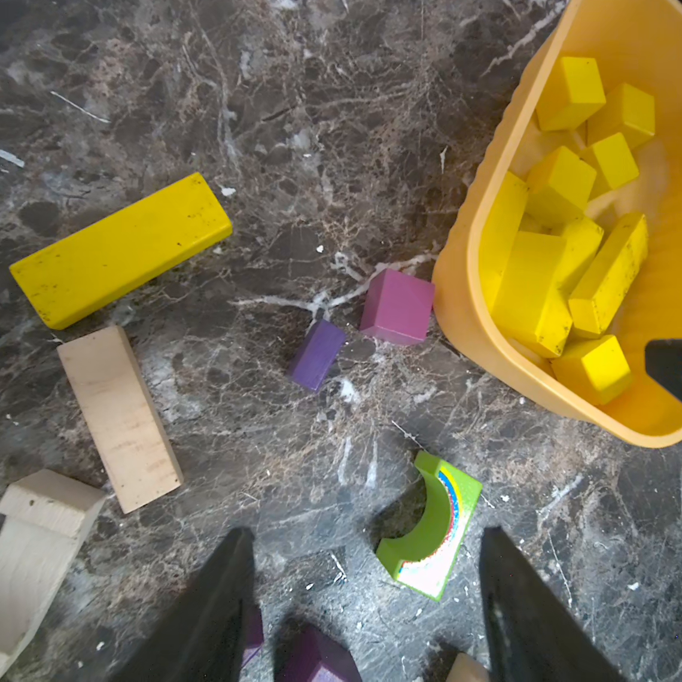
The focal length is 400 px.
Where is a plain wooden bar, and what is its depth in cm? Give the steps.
Pixel: (119, 417)
Opposite edges: (88, 334), (154, 499)
Span in the image = √((154 - 88)² + (499 - 334)²) = 178 px
Real span ≈ 7.5 cm
Depth = focal length × real span / span in the image = 400 × 7.5 / 178 = 16.9 cm
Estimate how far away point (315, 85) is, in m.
0.24
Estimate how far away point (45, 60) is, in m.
0.20
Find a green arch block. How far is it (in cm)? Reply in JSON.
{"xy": [430, 523], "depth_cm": 21.7}
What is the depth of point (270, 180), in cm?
22.5
